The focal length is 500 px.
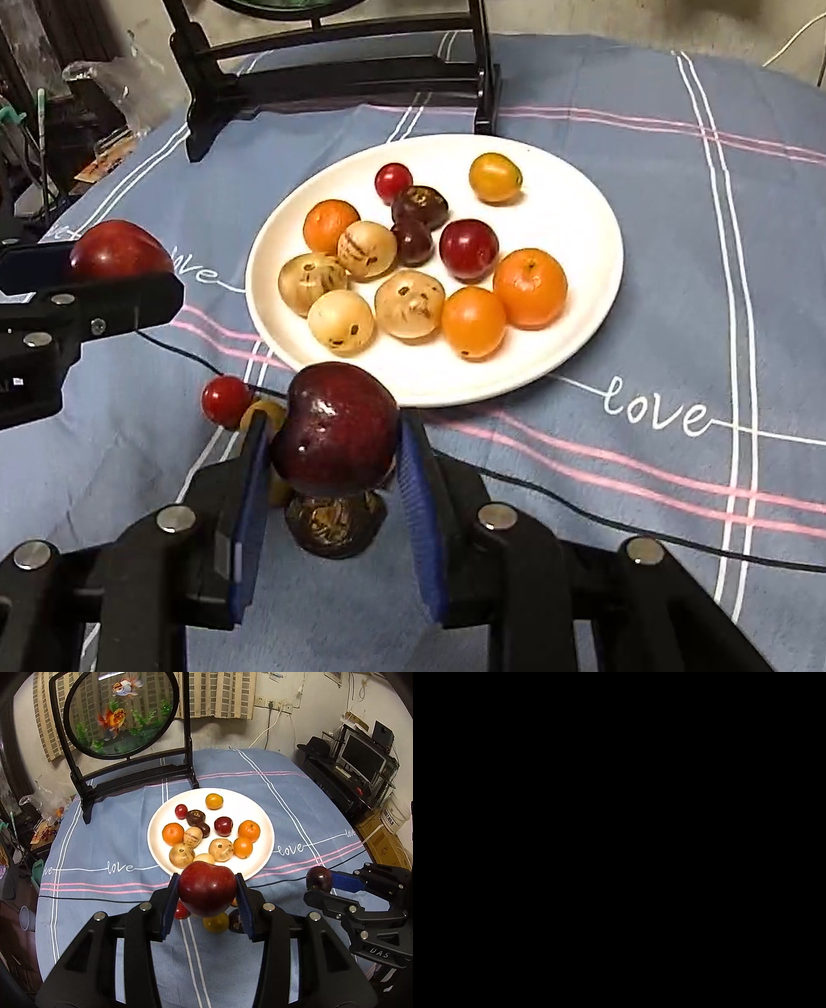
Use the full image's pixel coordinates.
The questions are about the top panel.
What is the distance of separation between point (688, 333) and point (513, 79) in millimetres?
361

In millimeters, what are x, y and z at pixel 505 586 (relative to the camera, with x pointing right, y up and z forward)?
(15, -37, 67)

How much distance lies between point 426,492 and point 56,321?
0.323 ft

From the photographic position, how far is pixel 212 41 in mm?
1185

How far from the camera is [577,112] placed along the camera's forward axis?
1.407 ft

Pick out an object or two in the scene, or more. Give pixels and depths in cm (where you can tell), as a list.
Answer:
- apple (120, 251): 14.3 cm
- dark wrinkled fruit (334, 523): 23.0 cm
- black cable (721, 551)
- red tomato (226, 399): 28.4 cm
- smaller dark red plum (334, 430): 10.6 cm

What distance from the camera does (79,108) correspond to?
1.263 meters

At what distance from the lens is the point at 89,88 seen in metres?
1.162

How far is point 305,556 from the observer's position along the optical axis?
24.1cm

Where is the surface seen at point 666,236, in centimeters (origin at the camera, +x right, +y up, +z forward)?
(18.7, 6.8, 32.3)

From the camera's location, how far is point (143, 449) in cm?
28.8

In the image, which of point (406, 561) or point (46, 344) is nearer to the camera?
point (46, 344)

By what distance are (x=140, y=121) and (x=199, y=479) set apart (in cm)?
126.3

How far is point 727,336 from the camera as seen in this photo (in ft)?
0.883

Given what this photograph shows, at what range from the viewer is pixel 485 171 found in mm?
355

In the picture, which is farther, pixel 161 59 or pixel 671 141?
pixel 161 59

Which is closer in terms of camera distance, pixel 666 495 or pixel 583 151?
pixel 666 495

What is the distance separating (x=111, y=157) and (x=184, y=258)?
110.1cm
